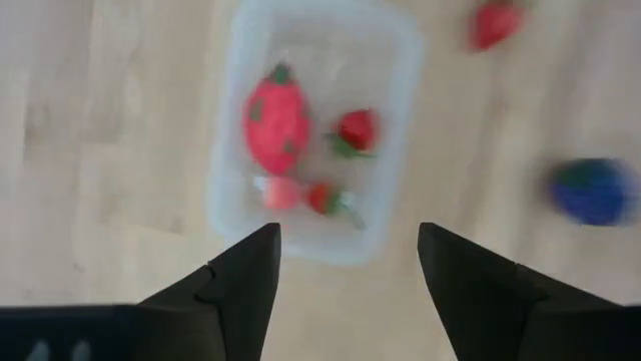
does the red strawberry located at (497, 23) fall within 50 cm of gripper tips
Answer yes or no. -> yes
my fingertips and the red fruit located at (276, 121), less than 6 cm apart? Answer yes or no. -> no
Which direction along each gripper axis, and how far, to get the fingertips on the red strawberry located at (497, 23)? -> right by 11.4 cm, then up by 8.4 cm, then forward by 15.9 cm
